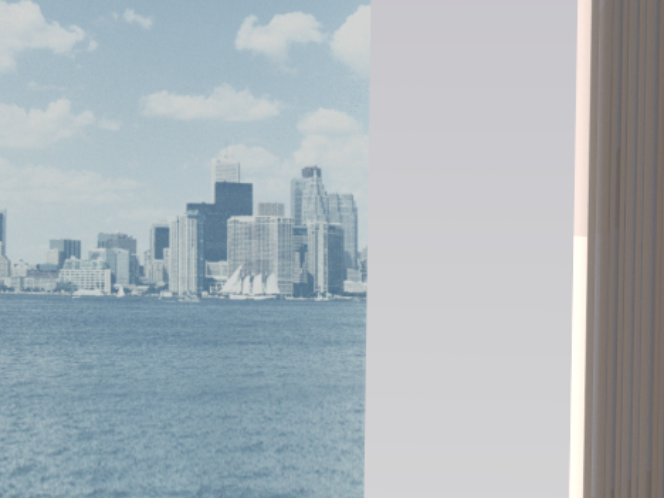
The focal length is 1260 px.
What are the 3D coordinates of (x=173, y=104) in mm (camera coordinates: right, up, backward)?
(-3942, 3602, -31963)

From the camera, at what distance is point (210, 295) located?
105 feet

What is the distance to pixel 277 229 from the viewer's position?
32435 millimetres

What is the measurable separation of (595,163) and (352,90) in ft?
102

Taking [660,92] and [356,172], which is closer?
[660,92]

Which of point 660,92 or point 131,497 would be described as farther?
point 131,497

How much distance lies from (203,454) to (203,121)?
8.42 metres

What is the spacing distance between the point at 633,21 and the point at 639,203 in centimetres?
34

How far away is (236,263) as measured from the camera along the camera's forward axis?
32.2 m

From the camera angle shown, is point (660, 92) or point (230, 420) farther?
point (230, 420)

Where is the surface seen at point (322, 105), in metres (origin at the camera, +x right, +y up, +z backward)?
(-0.22, 3.69, -32.82)

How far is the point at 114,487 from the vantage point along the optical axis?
3127 cm

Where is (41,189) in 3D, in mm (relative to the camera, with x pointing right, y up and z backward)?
(-7060, 1433, -31179)

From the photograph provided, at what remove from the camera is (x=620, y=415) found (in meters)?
2.31

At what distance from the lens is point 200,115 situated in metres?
32.1

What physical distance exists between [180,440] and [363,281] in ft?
20.4

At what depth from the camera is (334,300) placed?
32692 millimetres

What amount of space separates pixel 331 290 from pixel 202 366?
152 inches

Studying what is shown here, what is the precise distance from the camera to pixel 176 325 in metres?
31.8

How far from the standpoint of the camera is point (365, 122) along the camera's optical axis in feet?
108

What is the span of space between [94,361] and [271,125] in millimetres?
7439
